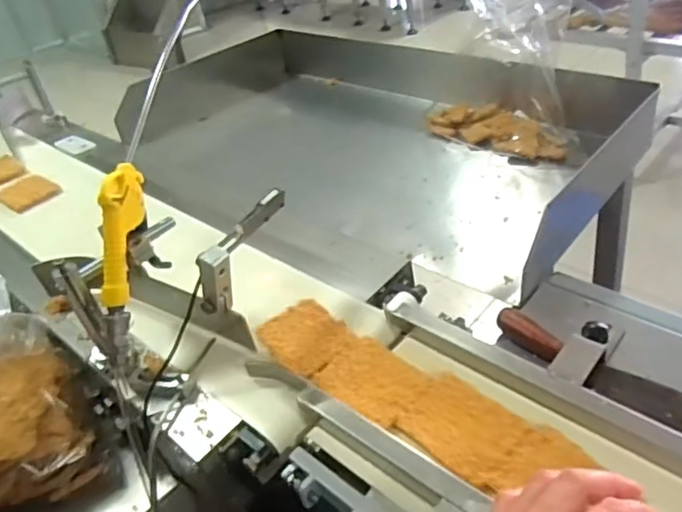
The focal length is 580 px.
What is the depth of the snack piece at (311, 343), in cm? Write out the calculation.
Endpoints: (275, 361), (328, 311)
Physical size: about 7.1 cm
Size in pixels = sqrt((328 - 275)^2 + (361 - 311)^2) = 73 px
Distance from the camera = focal length * physical size / size in pixels = 580 * 7.1 / 73 = 56.4 cm
